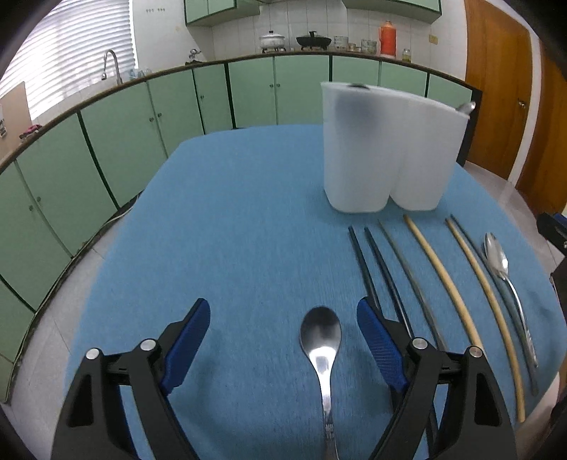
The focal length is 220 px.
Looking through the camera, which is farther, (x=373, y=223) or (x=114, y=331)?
(x=373, y=223)

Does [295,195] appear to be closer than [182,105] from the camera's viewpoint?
Yes

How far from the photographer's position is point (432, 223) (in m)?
0.192

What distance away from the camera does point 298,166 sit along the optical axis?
277 mm

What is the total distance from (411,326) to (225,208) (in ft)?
0.660

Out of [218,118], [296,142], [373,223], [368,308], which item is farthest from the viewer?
[218,118]

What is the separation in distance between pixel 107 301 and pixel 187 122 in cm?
160.6

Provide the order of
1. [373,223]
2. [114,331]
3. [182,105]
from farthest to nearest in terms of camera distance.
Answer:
[182,105]
[373,223]
[114,331]

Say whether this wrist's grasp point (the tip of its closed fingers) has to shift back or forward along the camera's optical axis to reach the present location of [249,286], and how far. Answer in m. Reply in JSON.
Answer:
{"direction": "forward", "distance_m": 0.024}

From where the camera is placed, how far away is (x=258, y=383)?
0.350 feet

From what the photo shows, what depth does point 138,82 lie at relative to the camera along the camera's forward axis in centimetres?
79.8

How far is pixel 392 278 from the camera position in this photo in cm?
14.9

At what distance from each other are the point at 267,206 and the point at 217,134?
11.49 inches

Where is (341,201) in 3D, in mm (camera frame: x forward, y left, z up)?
(202, -55, 38)

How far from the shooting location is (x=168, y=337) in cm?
7.6

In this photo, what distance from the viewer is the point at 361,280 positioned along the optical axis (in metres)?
0.153

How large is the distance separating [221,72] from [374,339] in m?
2.098

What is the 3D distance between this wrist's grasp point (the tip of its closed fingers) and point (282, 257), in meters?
0.047

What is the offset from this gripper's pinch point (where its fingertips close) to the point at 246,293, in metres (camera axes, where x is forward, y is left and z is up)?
(0.020, 0.026, -0.003)

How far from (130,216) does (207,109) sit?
1677 millimetres

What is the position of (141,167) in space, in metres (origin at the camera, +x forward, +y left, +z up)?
(1.108, 0.899, 0.466)

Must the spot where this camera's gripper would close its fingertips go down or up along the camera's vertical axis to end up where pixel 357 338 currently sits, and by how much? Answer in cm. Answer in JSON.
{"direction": "down", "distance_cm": 2.7}

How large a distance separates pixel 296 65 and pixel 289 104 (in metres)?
0.349

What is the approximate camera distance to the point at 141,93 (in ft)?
2.810

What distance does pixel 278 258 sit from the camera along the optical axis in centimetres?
17.2

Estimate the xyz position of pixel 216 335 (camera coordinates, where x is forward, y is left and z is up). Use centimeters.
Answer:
(12.8, 4.4, -6.2)
